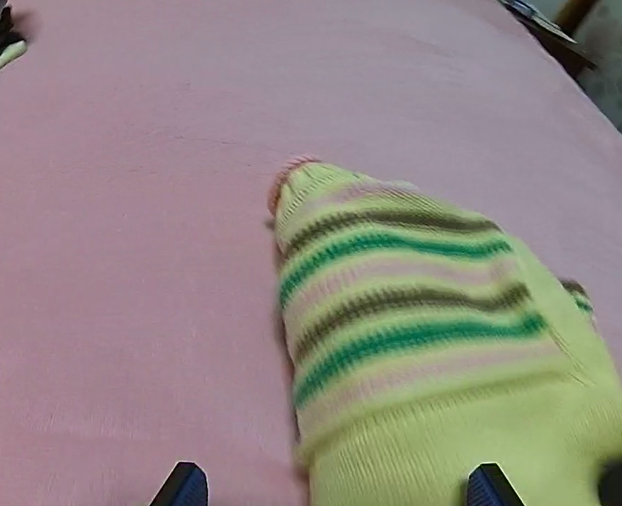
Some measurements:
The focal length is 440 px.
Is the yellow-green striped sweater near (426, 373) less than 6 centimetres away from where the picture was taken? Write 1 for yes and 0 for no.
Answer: 0
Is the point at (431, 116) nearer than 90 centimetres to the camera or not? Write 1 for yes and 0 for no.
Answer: 1
